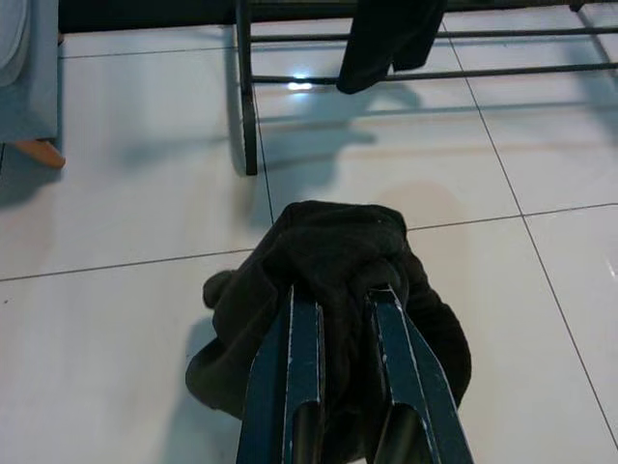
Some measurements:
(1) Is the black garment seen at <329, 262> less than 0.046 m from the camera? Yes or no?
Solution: No
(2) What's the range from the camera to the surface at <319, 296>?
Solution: 0.085 m
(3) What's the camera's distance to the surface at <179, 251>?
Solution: 0.820 m
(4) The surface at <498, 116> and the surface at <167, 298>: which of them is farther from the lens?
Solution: The surface at <498, 116>
